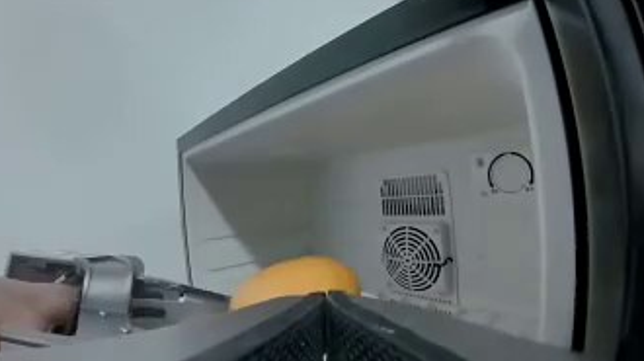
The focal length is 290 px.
Does a 5cm opening suffice to grasp the fan grille at pixel (416, 262) across its width? Write 1 for yes and 0 for no.
0

What's the z-distance of the fan grille at pixel (416, 262) from the camera? Measure in centimetres.
around 31.3cm

